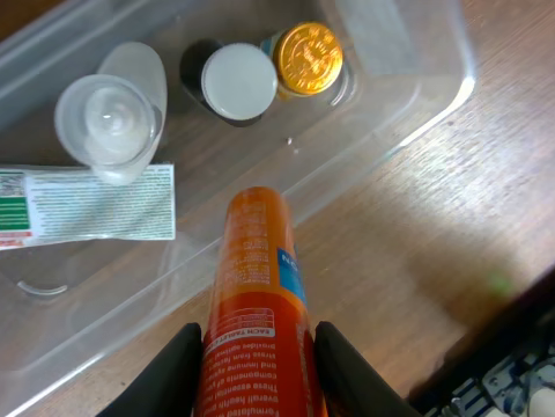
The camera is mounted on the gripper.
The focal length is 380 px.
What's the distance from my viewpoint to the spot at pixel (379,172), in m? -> about 0.311 meters
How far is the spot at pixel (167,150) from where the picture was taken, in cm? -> about 25.9 centimeters
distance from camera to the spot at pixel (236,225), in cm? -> about 12.2 centimeters
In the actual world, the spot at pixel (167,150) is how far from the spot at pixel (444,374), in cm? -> about 35.3 centimeters
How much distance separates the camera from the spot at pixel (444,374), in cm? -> about 39.2 centimeters
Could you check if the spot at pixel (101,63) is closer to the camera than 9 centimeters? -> nope
